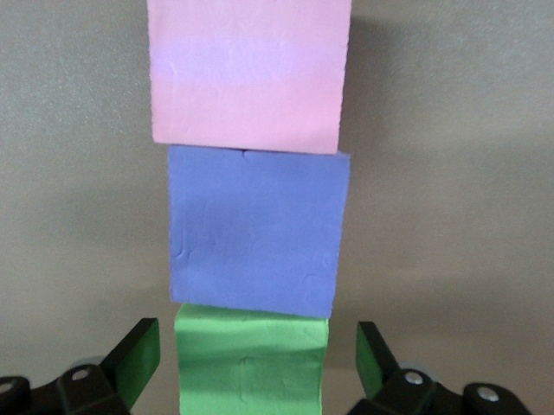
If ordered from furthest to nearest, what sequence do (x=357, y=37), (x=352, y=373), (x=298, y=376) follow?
(x=352, y=373) → (x=357, y=37) → (x=298, y=376)

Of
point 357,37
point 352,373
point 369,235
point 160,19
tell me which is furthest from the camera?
point 352,373

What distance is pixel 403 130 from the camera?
0.162m

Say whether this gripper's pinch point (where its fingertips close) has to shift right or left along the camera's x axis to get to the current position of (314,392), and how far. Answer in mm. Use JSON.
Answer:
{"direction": "right", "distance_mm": 24}

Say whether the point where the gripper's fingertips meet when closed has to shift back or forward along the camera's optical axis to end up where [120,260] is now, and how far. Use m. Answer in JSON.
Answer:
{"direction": "forward", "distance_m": 0.021}

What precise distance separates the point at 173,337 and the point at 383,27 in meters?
0.197

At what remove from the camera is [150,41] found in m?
0.101

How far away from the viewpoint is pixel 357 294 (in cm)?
18.5

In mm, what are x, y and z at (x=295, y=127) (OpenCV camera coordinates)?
(5, -26, 104)

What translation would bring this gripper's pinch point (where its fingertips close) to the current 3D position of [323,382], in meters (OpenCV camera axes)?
(0.037, 0.041, 0.036)

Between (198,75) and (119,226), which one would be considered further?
(119,226)

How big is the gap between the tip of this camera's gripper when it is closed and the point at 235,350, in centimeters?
3.8

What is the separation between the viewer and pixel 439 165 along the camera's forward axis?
166 mm

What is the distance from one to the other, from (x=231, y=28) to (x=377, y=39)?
0.084 m

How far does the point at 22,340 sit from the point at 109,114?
14.8 cm

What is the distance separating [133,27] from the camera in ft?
0.507

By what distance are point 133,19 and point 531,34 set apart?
0.180 metres

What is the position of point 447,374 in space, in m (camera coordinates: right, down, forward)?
(0.099, 0.096, 0.196)

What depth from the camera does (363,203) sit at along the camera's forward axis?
0.564 ft

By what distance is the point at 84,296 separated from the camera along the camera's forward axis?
19.1 centimetres

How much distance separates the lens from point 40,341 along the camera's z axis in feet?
0.655

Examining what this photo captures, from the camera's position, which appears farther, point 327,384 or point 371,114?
point 327,384

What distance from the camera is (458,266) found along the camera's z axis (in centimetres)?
17.9

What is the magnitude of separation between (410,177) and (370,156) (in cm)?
2.3

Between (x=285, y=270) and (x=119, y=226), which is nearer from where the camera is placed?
(x=285, y=270)

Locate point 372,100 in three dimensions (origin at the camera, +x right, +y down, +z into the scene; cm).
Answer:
(4.4, -5.3, 15.9)
